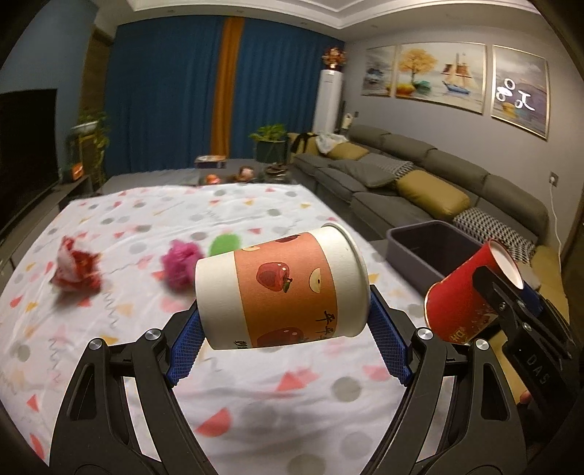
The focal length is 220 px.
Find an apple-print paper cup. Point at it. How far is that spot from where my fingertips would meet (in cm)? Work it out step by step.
Where the fingertips would meet: at (289, 291), depth ≈ 13.1 cm
Apple-print paper cup: at (301, 287), depth ≈ 9.4 cm
Forward = object depth - fingertip depth = 9.4 - 13.1 = -3.7 cm
Right of the fingertips ≈ 0.5 cm
Down from the fingertips ≈ -1.1 cm
Total distance = √(forward² + right² + down²) = √((-3.7)² + 0.5² + (-1.1)²) = 3.9 cm
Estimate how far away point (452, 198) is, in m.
1.311
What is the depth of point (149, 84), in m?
2.035
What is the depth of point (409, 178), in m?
1.661
